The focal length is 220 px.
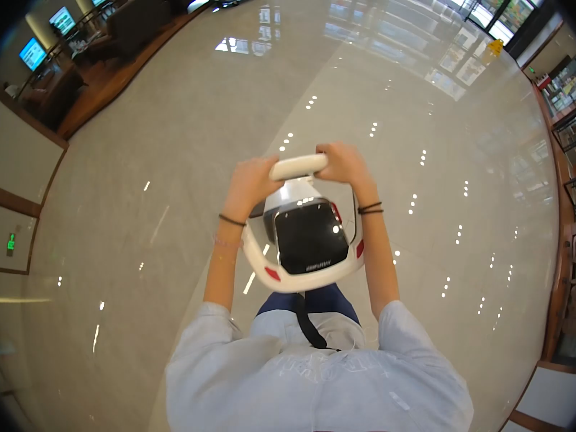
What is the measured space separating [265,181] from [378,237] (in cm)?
22.8

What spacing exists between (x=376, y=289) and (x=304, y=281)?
139 millimetres

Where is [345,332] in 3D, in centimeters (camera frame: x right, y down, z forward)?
(14.5, 29.5, 49.5)

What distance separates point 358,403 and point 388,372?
69mm

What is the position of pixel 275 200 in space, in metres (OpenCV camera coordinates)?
(-0.033, -0.040, 0.571)

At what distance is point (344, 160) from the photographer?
15.15 inches

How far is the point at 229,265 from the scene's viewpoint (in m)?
0.365

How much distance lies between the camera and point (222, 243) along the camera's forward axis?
1.173ft

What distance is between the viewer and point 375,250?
375 mm

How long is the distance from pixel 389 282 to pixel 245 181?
31.6cm

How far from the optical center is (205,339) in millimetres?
287

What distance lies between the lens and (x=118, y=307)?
1301mm

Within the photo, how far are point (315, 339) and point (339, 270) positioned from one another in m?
0.181

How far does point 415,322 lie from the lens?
11.10 inches

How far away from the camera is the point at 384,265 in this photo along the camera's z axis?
0.366m

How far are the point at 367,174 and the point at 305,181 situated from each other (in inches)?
10.98

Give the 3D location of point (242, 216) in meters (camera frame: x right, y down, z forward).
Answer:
(-0.076, 0.001, 0.369)

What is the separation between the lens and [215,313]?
34.2 cm
